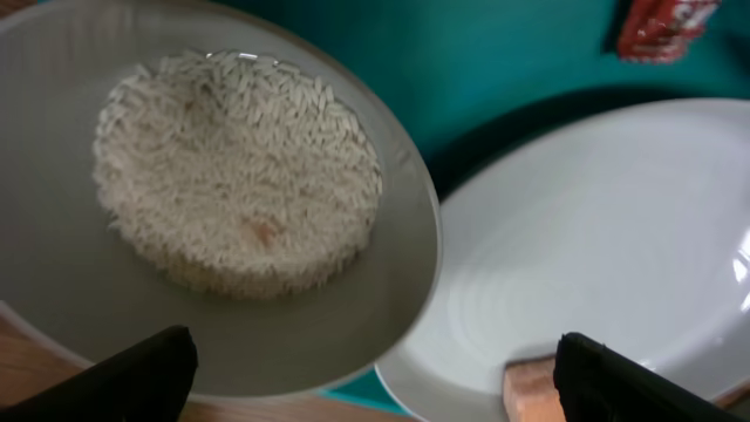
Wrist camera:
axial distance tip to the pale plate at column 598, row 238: 6cm
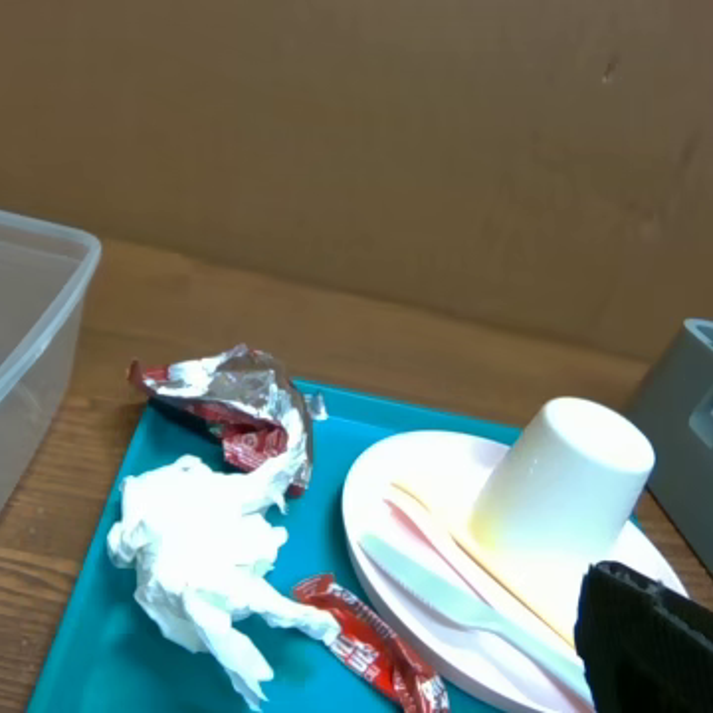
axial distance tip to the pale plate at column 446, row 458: 26cm
